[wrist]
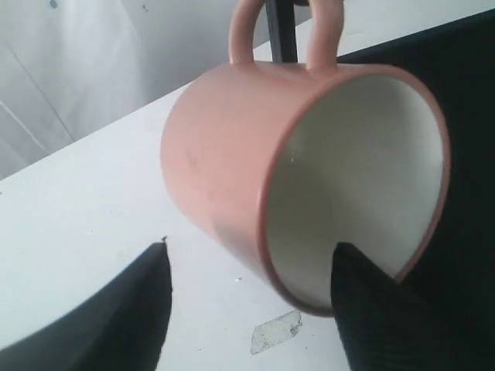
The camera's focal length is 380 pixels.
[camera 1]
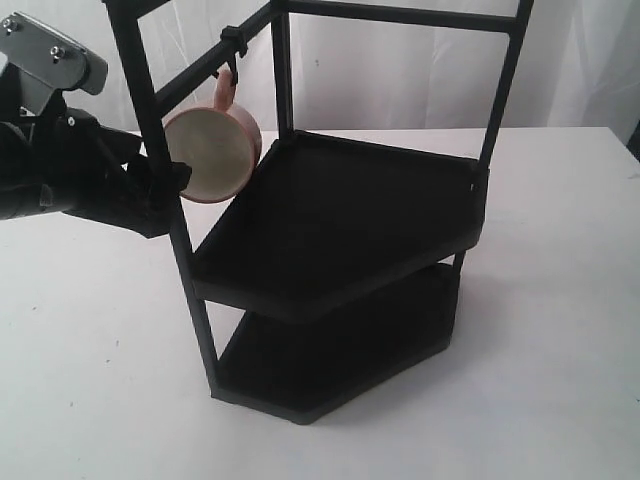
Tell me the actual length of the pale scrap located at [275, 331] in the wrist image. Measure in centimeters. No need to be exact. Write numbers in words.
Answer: Five centimetres.
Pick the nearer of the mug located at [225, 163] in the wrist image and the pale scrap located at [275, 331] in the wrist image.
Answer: The mug.
